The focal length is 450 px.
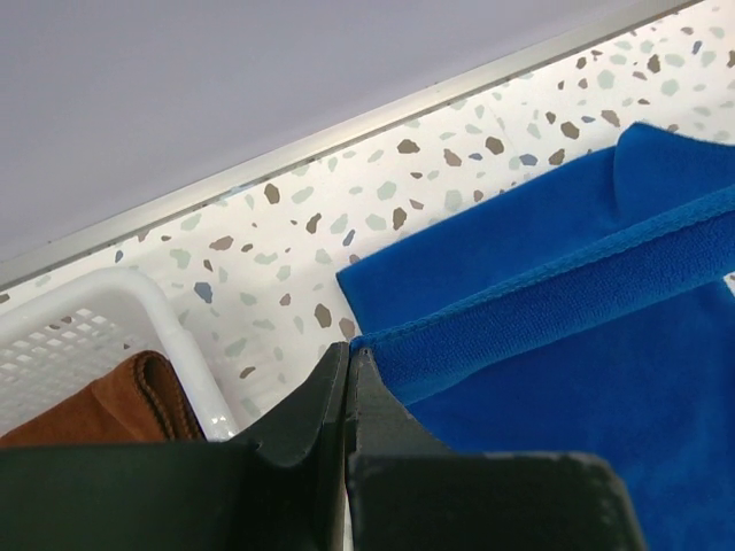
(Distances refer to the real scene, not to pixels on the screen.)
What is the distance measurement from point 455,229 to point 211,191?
0.720 ft

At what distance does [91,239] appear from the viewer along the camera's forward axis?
0.39 metres

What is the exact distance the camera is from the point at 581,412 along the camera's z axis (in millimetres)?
339

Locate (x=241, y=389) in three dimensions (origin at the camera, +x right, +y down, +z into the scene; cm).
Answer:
(-10.6, 8.8, 35.5)

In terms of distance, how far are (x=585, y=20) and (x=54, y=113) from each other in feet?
1.53

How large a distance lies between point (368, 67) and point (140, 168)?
213mm

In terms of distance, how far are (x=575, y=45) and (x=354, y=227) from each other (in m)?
0.28

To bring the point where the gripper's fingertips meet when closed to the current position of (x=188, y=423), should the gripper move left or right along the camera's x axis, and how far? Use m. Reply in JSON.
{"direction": "left", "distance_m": 0.108}

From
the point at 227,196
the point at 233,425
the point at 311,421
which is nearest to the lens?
the point at 311,421

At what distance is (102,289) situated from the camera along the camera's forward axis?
0.27 metres

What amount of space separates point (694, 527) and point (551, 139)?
32.3cm

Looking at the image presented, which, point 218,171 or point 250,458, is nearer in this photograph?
point 250,458

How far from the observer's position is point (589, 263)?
0.514 ft

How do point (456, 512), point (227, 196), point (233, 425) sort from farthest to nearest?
point (227, 196) > point (233, 425) > point (456, 512)

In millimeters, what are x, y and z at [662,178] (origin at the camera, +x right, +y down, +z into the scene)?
(227, -80, 350)

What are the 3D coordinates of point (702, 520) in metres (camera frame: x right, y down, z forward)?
(0.235, 0.173, 0.318)

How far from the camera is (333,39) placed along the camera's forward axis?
0.34 m

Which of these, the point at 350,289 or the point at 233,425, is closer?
the point at 233,425

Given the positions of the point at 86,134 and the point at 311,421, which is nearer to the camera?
the point at 311,421

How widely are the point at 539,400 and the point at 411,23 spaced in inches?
12.38

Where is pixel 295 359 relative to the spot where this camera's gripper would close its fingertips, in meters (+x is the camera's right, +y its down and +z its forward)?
(-0.055, 0.040, 0.212)

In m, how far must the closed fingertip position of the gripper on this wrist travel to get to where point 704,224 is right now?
0.14

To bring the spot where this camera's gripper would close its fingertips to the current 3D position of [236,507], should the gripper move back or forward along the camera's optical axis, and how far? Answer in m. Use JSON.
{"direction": "back", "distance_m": 0.114}

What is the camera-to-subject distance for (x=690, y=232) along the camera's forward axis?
162 mm

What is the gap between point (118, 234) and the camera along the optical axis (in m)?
0.39

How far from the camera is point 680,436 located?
0.33 metres

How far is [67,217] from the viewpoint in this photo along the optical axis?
39.1 centimetres
